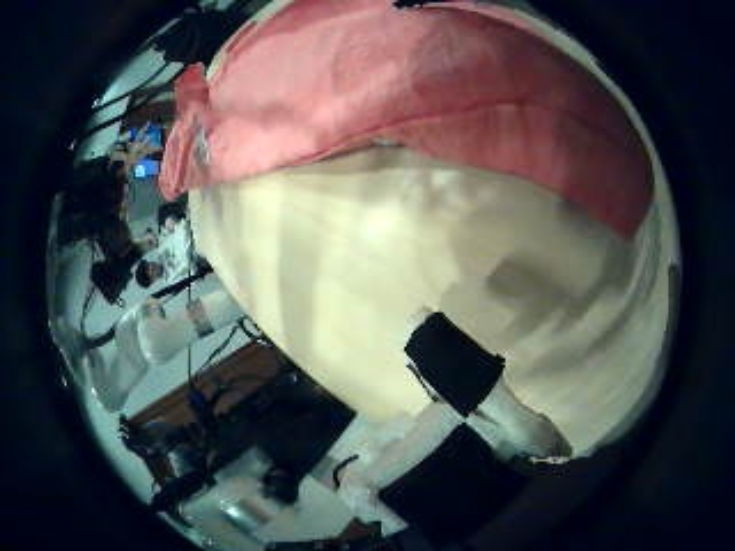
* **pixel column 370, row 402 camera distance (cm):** 18.7
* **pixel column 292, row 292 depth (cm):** 18.7
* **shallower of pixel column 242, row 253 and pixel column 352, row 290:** pixel column 352, row 290
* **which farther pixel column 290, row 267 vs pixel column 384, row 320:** pixel column 290, row 267
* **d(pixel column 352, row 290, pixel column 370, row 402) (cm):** 16.1
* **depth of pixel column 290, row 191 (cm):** 13.8
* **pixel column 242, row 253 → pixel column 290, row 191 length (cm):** 16.5
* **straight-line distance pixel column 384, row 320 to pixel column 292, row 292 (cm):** 11.2
